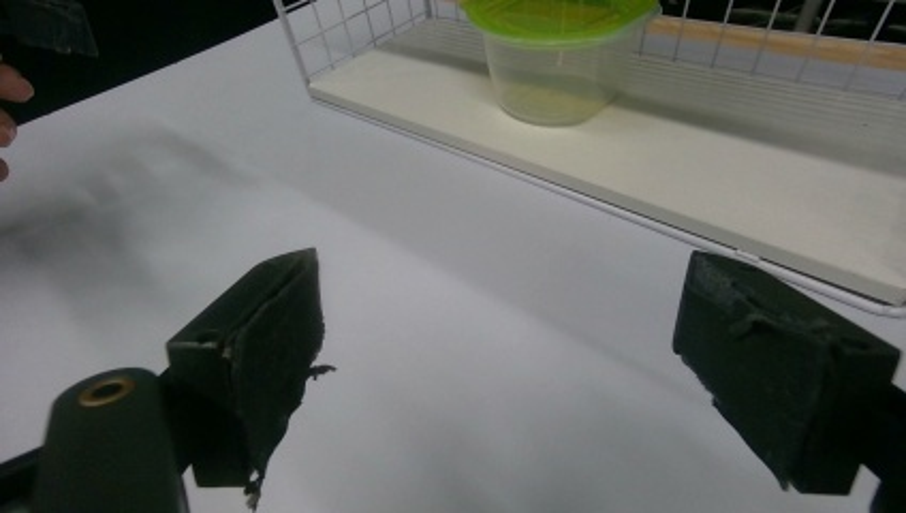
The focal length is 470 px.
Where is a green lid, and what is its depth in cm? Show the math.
Location: (526, 26)
Edges: (473, 21), (631, 21)
Size in the image = 631 - 473 = 158 px
Physical size: about 8.6 cm
Distance = focal length * physical size / size in the image = 470 * 8.6 / 158 = 25.6 cm
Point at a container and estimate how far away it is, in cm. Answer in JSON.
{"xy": [558, 41], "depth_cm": 23.7}
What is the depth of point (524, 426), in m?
0.176
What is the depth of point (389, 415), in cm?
18.5
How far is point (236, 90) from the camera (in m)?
0.421
